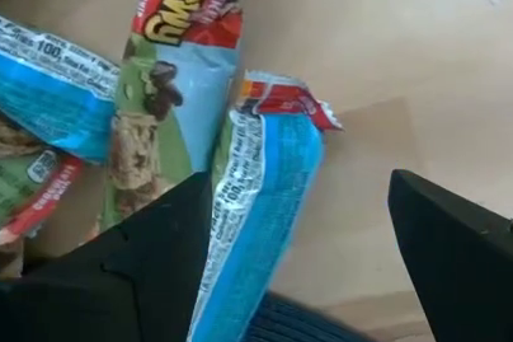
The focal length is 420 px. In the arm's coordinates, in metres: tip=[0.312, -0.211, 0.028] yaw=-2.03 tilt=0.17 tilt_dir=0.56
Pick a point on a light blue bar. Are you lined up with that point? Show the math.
Light blue bar: pixel (267, 182)
Going straight down, the gripper lands at: (314, 168)
Gap right in the image ≈ -0.013 m
Gap up in the image ≈ -0.004 m
Image right, in the arm's axes = (cos(yaw), sin(yaw)) = (cos(-2.03), sin(-2.03)) = (-0.443, -0.896)
Image up, in the arm's axes = (-sin(yaw), cos(yaw)) = (0.896, -0.443)
Move = gap right × image right + gap up × image up = -0.013 × (-0.443, -0.896) + (-0.004) × (0.896, -0.443) = (0.002, 0.013) m
Goal = tip + move = (0.312, -0.211) + (0.002, 0.013) = (0.314, -0.198) m
Length of the move = √(0.002² + 0.013²) = 0.013 m
Lined up (within 0.02 m)? 0.013 < 0.02, so yes
